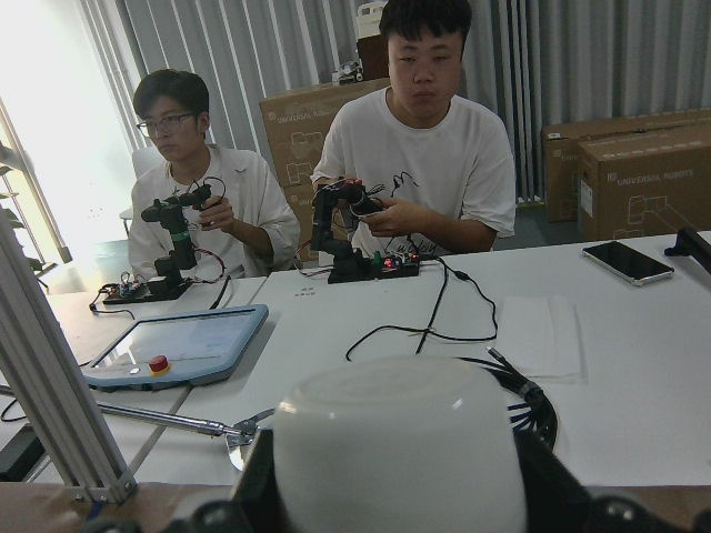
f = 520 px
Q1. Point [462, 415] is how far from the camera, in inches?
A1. 4.4 in.

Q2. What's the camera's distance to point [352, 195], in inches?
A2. 48.2 in.

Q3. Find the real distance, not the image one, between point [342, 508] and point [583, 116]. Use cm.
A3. 342.2 cm.

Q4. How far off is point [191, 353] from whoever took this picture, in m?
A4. 0.896 m.

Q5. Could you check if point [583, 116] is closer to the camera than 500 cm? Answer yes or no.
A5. Yes.

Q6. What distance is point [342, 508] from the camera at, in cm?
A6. 10.9 cm.

